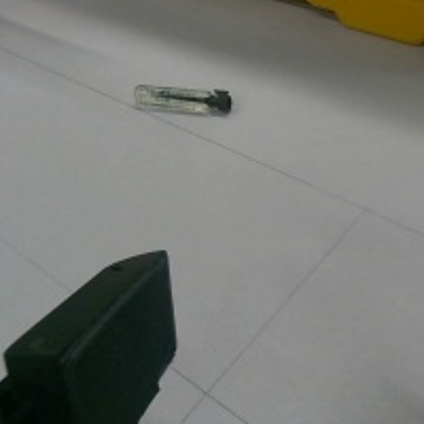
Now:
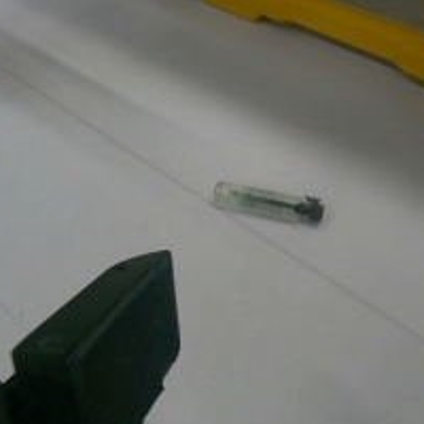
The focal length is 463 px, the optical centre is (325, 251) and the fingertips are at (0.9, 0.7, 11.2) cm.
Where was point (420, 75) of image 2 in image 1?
[326, 5]
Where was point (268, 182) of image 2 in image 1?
[181, 81]
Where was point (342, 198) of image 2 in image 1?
[251, 95]
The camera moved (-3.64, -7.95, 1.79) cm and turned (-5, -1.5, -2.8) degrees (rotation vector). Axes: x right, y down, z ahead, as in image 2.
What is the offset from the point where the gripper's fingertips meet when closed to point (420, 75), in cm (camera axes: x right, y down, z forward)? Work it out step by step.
In image 1: (326, 5)
Lens distortion: small
With the camera's turn undone = (326, 5) rotated by (5, 1.5, 2.8) degrees = (352, -49)
Parallax in y = -49 - 75 = -124 px
Pixels from centre = -49 - 251 = -300 px
Depth = (focal length * move down - pixels from centre * move ahead) / parallax = (463 * (-7.95) - (-300) * 1.79) / (-124) = (-3680.85 - (-537)) / (-124) = -3143.85 / (-124) = 25.4 cm
Right of the camera = (x - centre x) * depth / focal length = (420 - 325) * 25.4 / 463 = 5.2 cm
Down from the camera = (y - centre y) * depth / focal length = (75 - 251) * 25.4 / 463 = -9.7 cm
From the fingertips = (right, down, depth) - fingertips = (5.2, -9.7, 25.4) - (0.9, 0.7, 11.2) = (4.3, -10.4, 14.2) cm
Is that point where the fingertips would close? no
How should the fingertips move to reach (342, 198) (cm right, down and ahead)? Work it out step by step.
In image 1: (251, 95)
Lens distortion: small
With the camera's turn undone = (251, 95) rotated by (5, 1.5, 2.8) degrees = (270, 46)
Parallax in y = 46 - 198 = -152 px
Pixels from centre = 46 - 251 = -205 px
Depth = (focal length * move down - pixels from centre * move ahead) / parallax = (463 * (-7.95) - (-205) * 1.79) / (-152) = (-3680.85 - (-366.95)) / (-152) = -3313.9 / (-152) = 21.8 cm
Right of the camera = (x - centre x) * depth / focal length = (342 - 325) * 21.8 / 463 = 0.8 cm
Down from the camera = (y - centre y) * depth / focal length = (198 - 251) * 21.8 / 463 = -2.5 cm
From the fingertips = (right, down, depth) - fingertips = (0.8, -2.5, 21.8) - (0.9, 0.7, 11.2) = (-0.1, -3.2, 10.6) cm
Is that point where the fingertips would close? no
